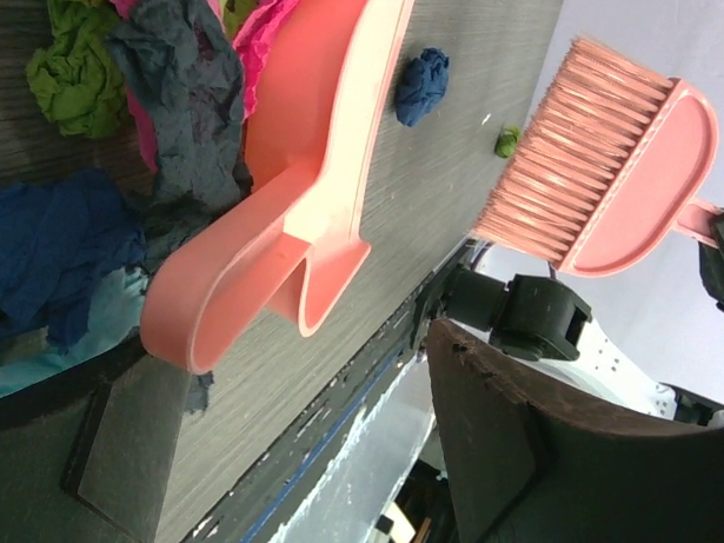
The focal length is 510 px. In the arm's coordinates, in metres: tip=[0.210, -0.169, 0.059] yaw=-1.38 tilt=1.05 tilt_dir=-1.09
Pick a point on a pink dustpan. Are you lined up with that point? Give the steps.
Pink dustpan: at (277, 257)
Going straight down, the gripper lands at: (177, 270)
Offset right in the picture ≈ 0.005 m
Offset up in the picture ≈ 0.015 m
Picture right, in the arm's axes = (cos(yaw), sin(yaw)) = (cos(-1.38), sin(-1.38)) = (0.190, -0.982)
Picture up, in the arm's axes = (-sin(yaw), cos(yaw)) = (0.982, 0.190)
Move = offset right × picture right + offset up × picture up = 0.005 × (0.190, -0.982) + 0.015 × (0.982, 0.190) = (0.016, -0.002) m
Target = tip + move = (0.210, -0.169) + (0.016, -0.002) = (0.226, -0.171) m
Length of the move = √(0.016² + (-0.002)²) = 0.016 m
Lined up (within 0.02 m)? 0.016 < 0.02, so yes
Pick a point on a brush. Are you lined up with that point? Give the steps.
Brush: at (609, 165)
Going straight down, the gripper lands at: (177, 270)
Offset right in the picture ≈ 0.215 m
Offset up in the picture ≈ -0.019 m (measured in the arm's xy plane; from this camera angle, the point appears above the landing spot)
Picture right, in the arm's axes = (cos(yaw), sin(yaw)) = (cos(-1.38), sin(-1.38)) = (0.190, -0.982)
Picture up, in the arm's axes = (-sin(yaw), cos(yaw)) = (0.982, 0.190)
Move = offset right × picture right + offset up × picture up = 0.215 × (0.190, -0.982) + (-0.019) × (0.982, 0.190) = (0.022, -0.215) m
Target = tip + move = (0.210, -0.169) + (0.022, -0.215) = (0.232, -0.384) m
Length of the move = √(0.022² + (-0.215)²) = 0.216 m
Lined up (within 0.02 m)? 0.216 ≥ 0.02, so no
